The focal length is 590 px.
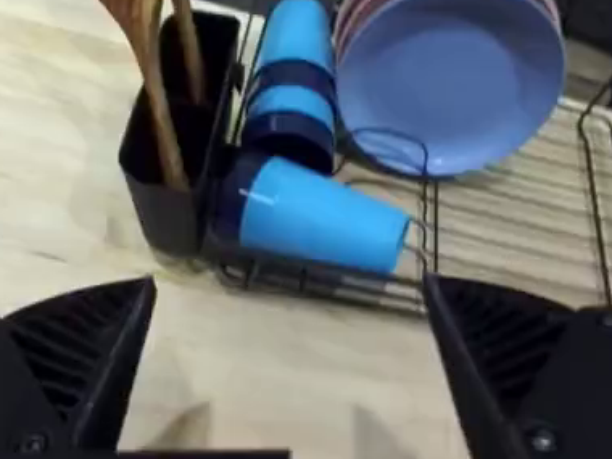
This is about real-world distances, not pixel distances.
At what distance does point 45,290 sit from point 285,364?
0.185 m

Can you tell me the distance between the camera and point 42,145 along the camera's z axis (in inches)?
18.91

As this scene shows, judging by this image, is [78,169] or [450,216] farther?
[450,216]

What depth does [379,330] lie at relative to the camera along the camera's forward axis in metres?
0.467

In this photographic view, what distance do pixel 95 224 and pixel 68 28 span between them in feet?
0.703

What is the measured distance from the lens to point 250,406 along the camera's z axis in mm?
417

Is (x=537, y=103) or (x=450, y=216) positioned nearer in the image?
(x=537, y=103)

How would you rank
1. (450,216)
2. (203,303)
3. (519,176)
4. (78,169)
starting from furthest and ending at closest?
(519,176), (450,216), (78,169), (203,303)

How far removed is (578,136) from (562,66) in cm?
19.4

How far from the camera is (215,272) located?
1.510ft

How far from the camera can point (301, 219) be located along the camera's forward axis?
0.388 meters

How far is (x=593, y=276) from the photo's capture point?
53.9 cm

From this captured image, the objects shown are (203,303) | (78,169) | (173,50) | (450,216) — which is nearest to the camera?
(173,50)

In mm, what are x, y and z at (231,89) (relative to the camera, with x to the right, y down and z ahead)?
(-53, -98, 412)

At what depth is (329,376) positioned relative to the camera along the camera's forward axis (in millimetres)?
441

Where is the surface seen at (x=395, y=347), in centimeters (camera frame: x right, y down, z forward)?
(6.9, 9.2, 46.4)

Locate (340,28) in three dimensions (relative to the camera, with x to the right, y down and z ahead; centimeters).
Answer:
(2.7, -16.2, 47.7)

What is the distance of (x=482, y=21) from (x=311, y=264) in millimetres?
229

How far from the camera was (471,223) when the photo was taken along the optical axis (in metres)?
0.538

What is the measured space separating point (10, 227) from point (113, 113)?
135mm

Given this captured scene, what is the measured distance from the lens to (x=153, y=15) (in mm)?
345

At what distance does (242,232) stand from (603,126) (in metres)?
0.443

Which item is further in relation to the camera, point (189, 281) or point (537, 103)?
point (537, 103)
